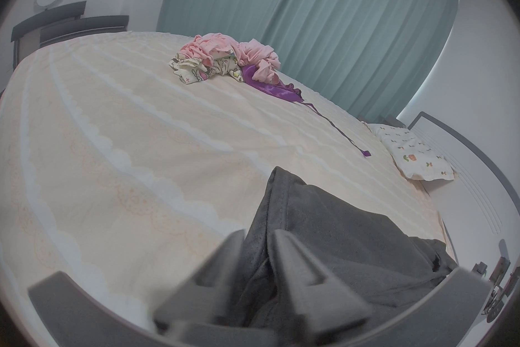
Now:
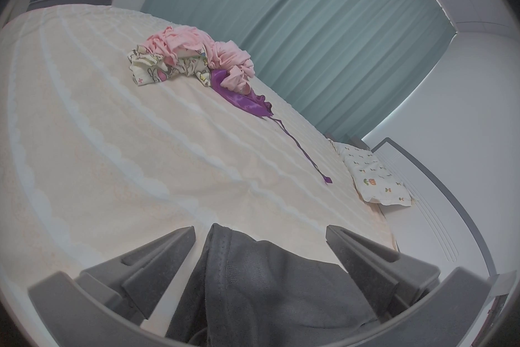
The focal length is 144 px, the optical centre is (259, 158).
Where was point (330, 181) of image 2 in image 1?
[369, 154]
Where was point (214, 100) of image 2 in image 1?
[250, 91]
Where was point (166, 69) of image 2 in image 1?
[205, 70]
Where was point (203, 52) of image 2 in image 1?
[232, 52]
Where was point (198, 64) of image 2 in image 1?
[229, 64]
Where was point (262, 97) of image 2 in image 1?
[291, 85]
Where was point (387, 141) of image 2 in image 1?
[422, 115]
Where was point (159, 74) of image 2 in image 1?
[201, 74]
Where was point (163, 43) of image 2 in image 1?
[198, 49]
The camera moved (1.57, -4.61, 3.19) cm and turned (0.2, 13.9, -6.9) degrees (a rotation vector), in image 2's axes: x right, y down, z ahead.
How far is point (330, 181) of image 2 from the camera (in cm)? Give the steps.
In image 1: (369, 154)
Lens distortion: too large to triangulate
Depth ≈ 41.7 cm
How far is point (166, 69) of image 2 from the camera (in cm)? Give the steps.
In image 1: (205, 70)
Lens distortion: too large to triangulate
Depth ≈ 21.4 cm
